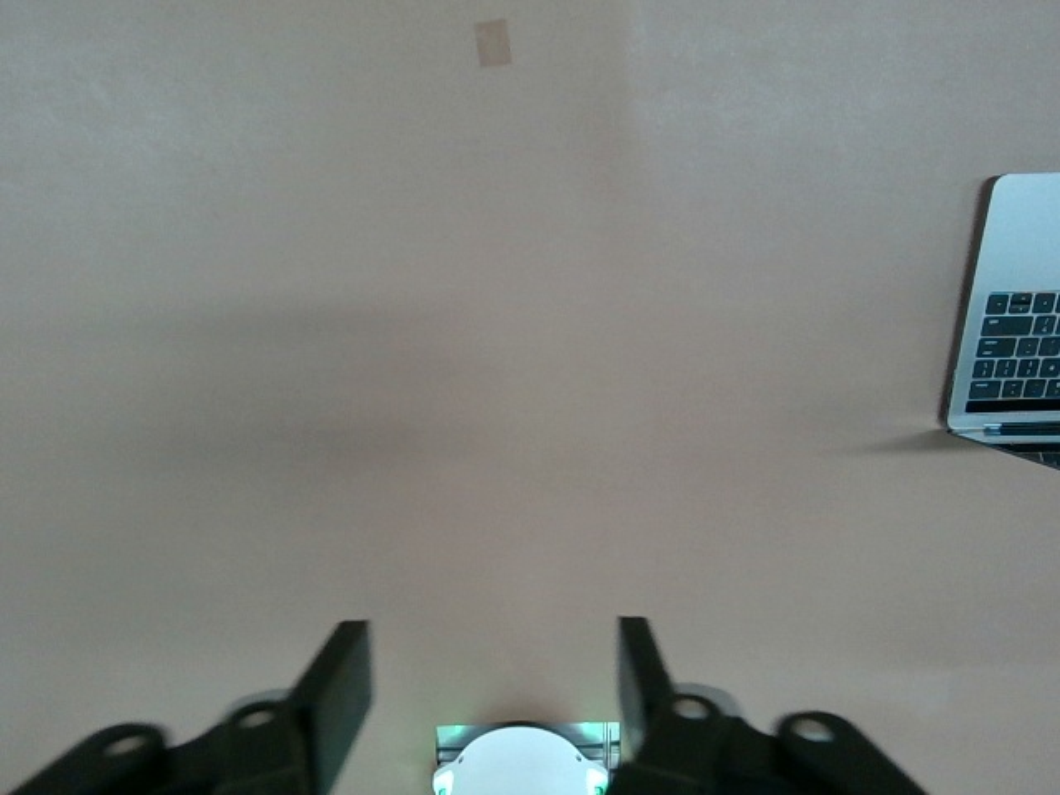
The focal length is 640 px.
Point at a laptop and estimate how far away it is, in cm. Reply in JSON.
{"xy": [1002, 404], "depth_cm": 54.8}
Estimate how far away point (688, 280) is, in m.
0.52
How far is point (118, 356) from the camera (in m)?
0.54
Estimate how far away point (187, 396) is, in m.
0.55
